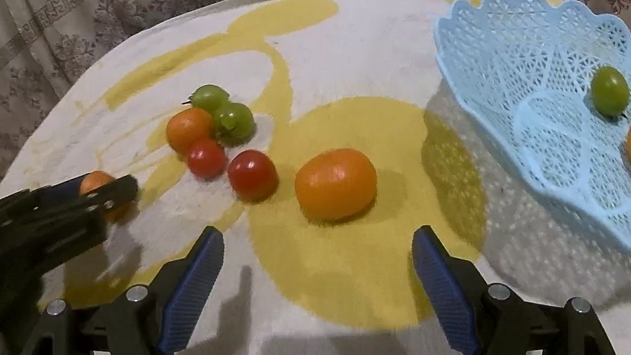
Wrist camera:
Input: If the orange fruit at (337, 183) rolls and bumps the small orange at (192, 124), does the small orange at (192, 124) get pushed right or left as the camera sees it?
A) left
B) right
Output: A) left
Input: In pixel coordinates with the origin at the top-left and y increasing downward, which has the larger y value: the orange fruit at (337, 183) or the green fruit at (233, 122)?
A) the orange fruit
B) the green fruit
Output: A) the orange fruit
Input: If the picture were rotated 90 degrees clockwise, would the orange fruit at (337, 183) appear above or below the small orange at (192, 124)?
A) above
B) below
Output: B) below
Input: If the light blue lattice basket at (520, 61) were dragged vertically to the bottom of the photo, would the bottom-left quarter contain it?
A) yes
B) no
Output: B) no
